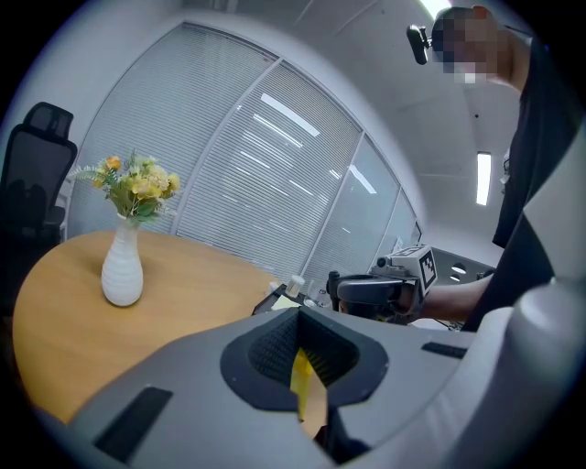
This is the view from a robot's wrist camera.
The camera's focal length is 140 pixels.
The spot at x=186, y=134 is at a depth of 65.0 cm.
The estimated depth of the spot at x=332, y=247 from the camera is 140.7 cm.
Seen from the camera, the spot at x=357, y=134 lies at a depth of 123.6 cm.
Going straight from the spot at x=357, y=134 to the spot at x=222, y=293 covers 180.6 cm.
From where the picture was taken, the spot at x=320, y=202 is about 121.6 cm away.
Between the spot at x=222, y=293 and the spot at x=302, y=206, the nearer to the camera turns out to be the spot at x=222, y=293.
